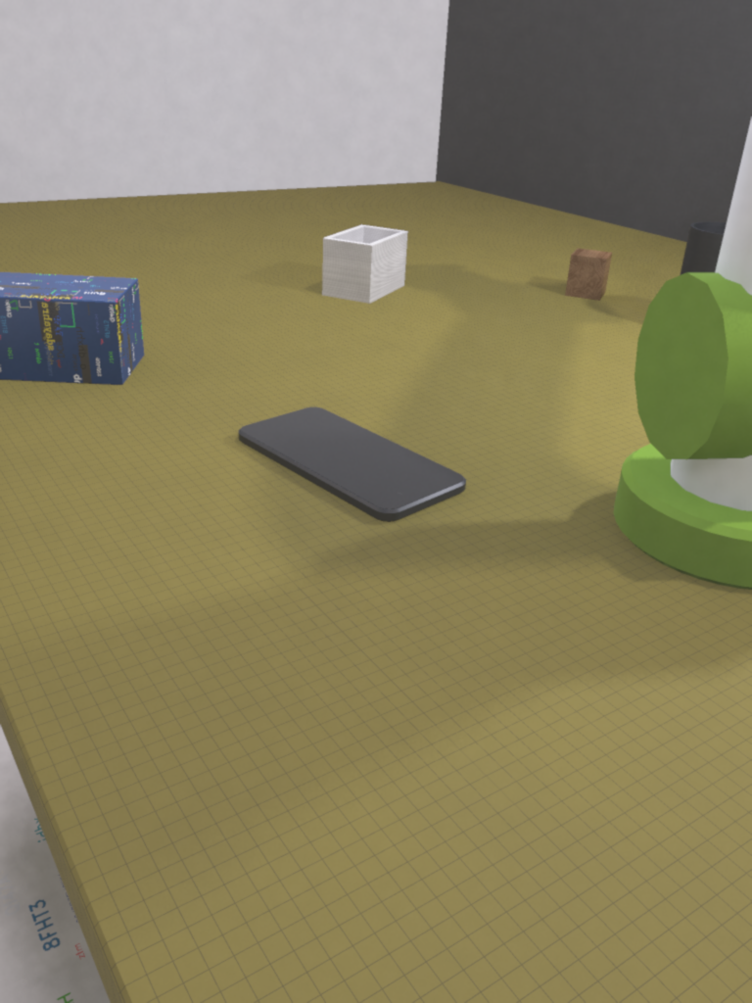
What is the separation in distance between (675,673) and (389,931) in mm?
187

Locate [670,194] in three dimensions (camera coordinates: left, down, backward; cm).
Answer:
(-44.5, -46.4, -130.2)

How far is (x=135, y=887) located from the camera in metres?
0.28

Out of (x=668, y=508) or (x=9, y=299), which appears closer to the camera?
(x=668, y=508)

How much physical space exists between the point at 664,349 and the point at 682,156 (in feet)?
3.15

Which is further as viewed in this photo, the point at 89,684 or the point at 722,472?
the point at 722,472

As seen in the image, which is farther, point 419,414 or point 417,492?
point 419,414

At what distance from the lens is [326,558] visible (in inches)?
18.24

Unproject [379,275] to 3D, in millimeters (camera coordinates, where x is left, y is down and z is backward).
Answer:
(-4, -241, -919)

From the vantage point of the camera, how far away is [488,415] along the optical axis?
0.65 m

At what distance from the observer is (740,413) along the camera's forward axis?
415mm

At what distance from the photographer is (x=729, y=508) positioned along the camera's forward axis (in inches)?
18.14

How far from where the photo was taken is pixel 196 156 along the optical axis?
368.6 cm

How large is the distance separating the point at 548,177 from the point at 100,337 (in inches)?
42.43

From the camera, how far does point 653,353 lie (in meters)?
0.48

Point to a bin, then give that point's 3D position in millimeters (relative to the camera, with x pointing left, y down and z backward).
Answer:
(363,262), at (13, -248, -897)

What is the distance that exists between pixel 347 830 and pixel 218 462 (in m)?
0.30

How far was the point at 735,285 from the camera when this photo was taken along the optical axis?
42.1 cm
